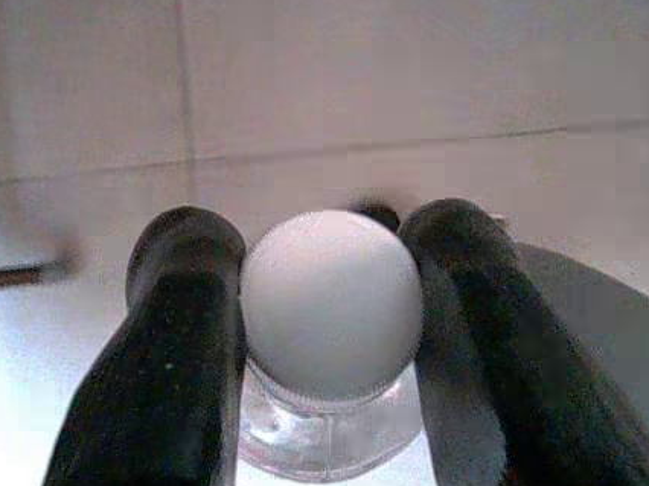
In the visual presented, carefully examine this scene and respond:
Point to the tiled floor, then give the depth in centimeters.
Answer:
[396, 29], 62.6 centimeters

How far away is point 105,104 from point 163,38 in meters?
0.093

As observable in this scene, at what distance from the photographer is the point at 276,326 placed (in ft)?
0.277

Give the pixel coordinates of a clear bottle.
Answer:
[331,305]

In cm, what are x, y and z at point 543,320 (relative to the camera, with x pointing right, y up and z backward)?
(2.4, -0.9, -7.1)

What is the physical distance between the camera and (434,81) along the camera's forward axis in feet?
2.068

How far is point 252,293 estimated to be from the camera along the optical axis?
8.6 centimetres

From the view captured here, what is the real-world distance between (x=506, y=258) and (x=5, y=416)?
2.410ft

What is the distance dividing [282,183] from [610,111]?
13.27 inches

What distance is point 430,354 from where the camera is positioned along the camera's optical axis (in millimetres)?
88

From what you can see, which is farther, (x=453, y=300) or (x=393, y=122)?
(x=393, y=122)

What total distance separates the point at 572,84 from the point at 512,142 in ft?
0.267

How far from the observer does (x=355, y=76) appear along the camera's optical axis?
632 millimetres

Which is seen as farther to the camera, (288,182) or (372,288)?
(288,182)

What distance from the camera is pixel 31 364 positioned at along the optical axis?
26.37 inches

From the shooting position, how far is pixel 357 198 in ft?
2.116

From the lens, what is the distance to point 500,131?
0.634 metres

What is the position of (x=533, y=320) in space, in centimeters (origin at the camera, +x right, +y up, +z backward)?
(2.3, -0.8, -7.0)

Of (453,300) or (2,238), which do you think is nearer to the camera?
(453,300)
